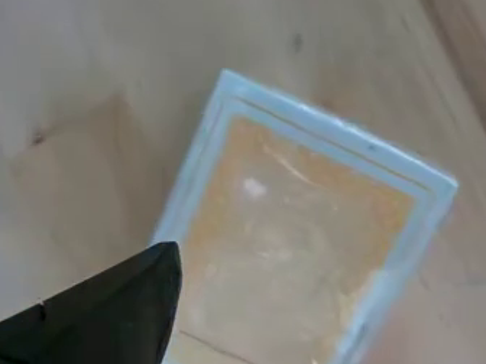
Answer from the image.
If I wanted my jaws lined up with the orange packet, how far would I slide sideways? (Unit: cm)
left: 1.7cm
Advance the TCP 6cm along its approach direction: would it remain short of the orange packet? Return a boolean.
false
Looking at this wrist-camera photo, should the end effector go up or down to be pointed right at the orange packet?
down
